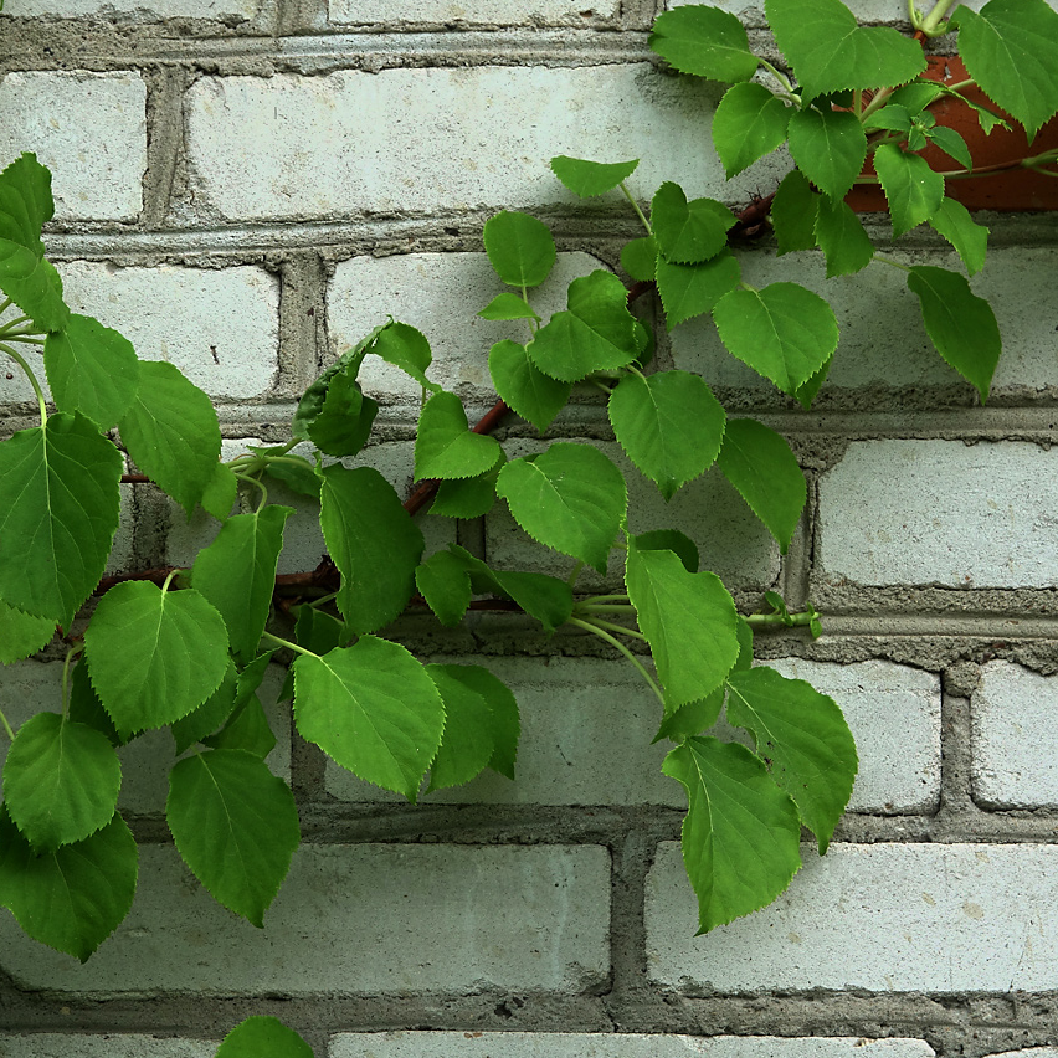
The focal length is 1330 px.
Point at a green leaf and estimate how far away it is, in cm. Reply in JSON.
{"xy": [733, 830], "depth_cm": 50.9}
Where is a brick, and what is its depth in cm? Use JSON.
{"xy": [633, 713], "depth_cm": 57.2}
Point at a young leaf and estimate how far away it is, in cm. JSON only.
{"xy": [40, 514], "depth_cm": 43.8}
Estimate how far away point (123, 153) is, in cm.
57.8
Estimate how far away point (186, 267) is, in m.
0.58
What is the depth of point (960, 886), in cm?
56.4
